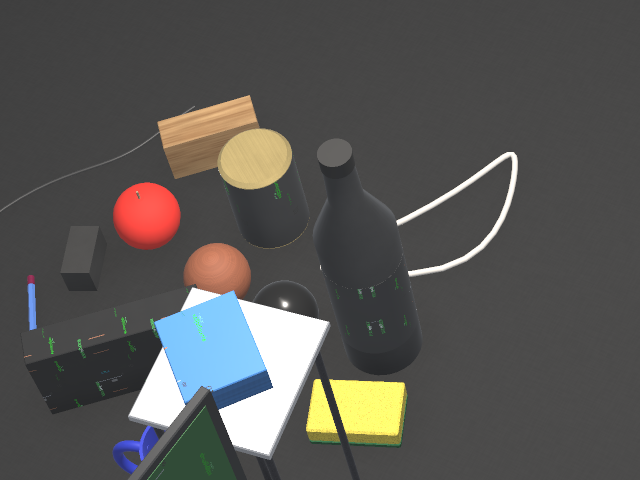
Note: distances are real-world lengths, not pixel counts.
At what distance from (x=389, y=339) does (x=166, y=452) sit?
48.9 cm

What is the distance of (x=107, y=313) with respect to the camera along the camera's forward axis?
1828mm

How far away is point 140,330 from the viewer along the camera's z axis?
181.1cm

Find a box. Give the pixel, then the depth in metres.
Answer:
[214,351], 1.500 metres

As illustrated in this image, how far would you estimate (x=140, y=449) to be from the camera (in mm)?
1740

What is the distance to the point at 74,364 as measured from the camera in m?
1.83

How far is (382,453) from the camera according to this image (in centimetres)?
180.2

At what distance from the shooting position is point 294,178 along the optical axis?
190.0cm

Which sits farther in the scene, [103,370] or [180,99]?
[180,99]

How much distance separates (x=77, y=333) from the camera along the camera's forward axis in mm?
1820

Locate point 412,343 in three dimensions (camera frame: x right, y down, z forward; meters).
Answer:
(0.087, 0.098, 1.835)

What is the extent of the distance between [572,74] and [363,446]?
1.568 ft

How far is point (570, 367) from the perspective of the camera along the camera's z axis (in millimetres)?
1822

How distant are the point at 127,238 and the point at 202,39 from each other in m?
0.29

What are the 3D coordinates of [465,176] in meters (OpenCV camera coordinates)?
(0.148, -0.064, 1.970)

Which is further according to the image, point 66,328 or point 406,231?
point 406,231

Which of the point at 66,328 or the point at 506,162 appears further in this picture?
the point at 506,162

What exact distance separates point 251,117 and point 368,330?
1.028 ft
